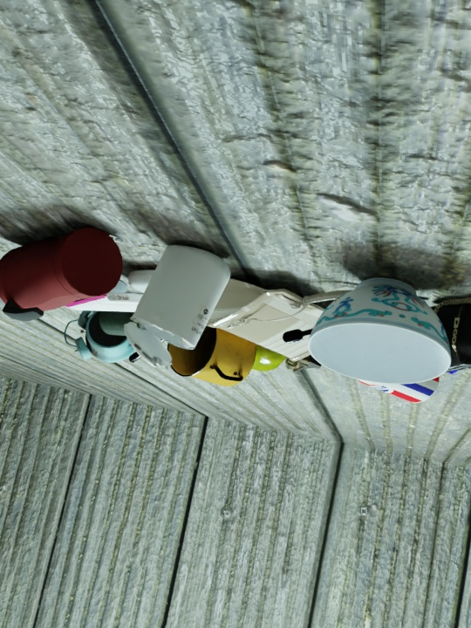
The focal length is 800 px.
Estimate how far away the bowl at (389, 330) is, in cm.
83.2
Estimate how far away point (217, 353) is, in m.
1.131
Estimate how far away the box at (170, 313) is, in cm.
86.4
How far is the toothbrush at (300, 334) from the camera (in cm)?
90.2
